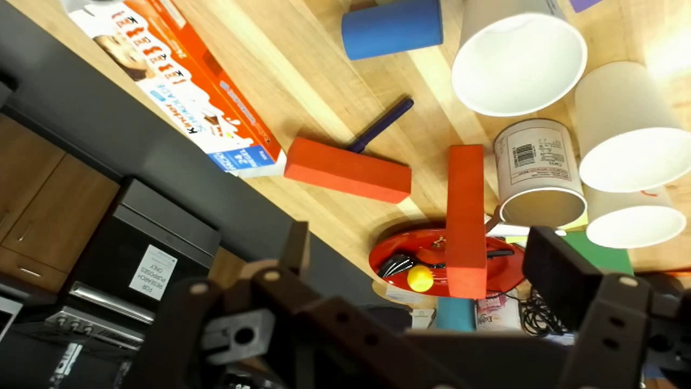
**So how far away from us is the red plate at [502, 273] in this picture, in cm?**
65.2 cm.

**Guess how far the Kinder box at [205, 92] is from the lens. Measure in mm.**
396 mm.

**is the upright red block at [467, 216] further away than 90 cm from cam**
No.

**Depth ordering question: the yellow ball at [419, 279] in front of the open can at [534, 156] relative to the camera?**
No.

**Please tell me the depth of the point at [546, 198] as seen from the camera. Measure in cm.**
40.4 cm.

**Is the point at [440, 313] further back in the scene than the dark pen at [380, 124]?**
Yes.

